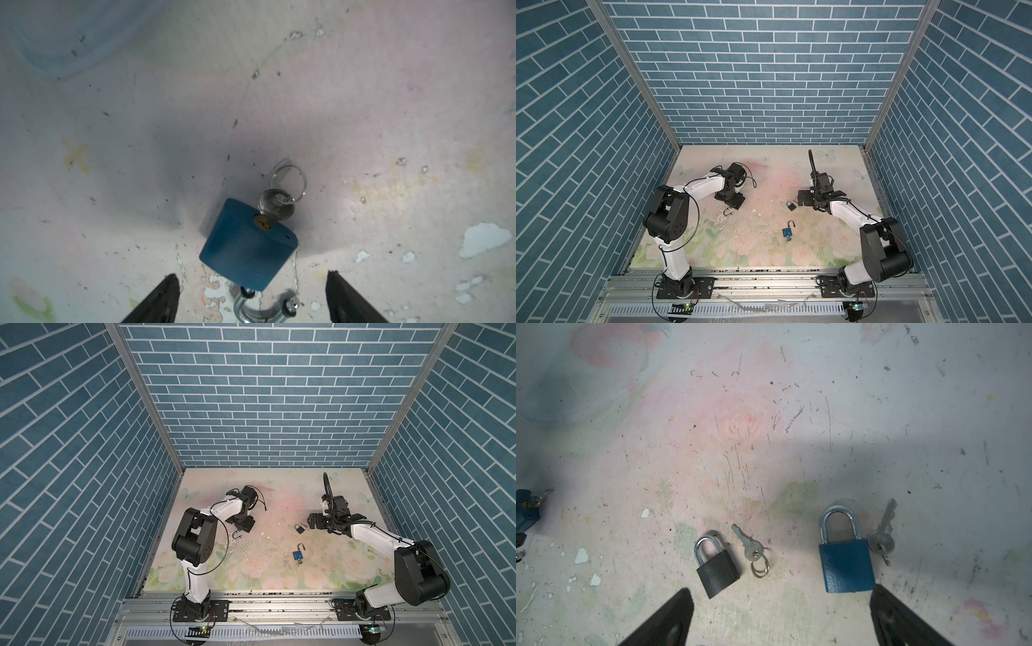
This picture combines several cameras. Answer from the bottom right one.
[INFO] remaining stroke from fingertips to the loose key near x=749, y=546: 6.9 cm.
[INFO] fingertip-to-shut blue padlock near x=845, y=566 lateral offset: 5.3 cm right.
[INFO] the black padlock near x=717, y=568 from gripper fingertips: 9.0 cm.
